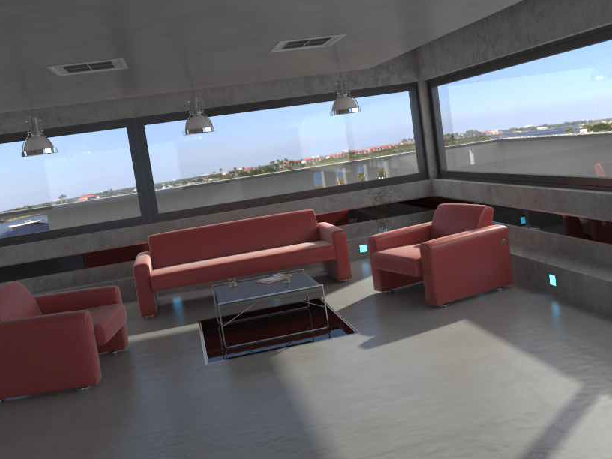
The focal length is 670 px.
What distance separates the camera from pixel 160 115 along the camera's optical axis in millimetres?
9331

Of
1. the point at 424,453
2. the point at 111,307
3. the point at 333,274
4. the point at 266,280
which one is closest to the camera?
the point at 424,453

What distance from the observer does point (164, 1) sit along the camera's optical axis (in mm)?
3431

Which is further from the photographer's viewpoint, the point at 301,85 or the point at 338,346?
the point at 301,85

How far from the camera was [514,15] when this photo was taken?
23.1ft

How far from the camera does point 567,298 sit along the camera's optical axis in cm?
629

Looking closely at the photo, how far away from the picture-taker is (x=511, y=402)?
4.27 metres

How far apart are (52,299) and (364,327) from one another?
10.00 ft

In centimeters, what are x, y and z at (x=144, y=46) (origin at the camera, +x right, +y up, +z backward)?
(-114, 129, -467)

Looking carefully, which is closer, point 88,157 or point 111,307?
point 111,307

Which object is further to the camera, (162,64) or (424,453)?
(162,64)

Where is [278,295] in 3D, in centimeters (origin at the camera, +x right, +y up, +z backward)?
(-26, -63, -633)

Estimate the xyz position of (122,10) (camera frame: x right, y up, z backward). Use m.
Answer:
(-0.97, 1.16, -3.49)

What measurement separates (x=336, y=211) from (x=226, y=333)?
358cm

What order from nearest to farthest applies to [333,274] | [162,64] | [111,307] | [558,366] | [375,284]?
[558,366]
[162,64]
[111,307]
[375,284]
[333,274]

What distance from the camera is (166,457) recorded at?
166 inches

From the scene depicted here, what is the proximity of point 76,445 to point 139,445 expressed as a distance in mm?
491

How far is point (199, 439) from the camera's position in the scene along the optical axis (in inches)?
173

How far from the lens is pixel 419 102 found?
33.0 ft

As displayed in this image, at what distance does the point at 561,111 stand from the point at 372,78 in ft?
11.7

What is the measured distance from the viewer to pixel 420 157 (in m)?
10.2

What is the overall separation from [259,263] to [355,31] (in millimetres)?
3483

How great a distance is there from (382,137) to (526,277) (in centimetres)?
382
